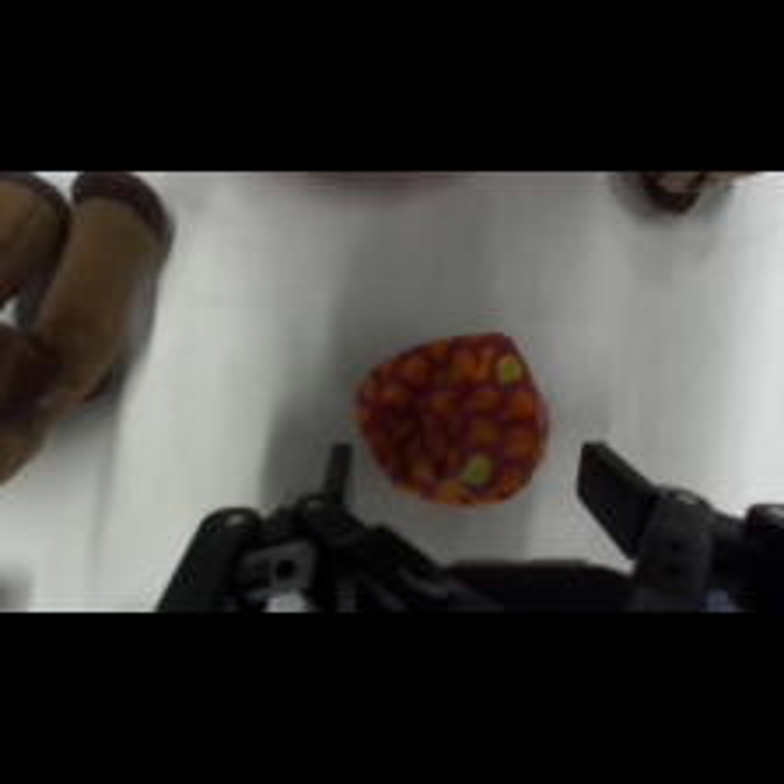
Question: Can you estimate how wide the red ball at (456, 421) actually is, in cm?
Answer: 6.4 cm.

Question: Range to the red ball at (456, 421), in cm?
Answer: 15.1 cm.

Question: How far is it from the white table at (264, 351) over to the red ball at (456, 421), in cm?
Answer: 9.4 cm.

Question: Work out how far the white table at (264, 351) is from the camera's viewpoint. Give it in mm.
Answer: 190 mm.

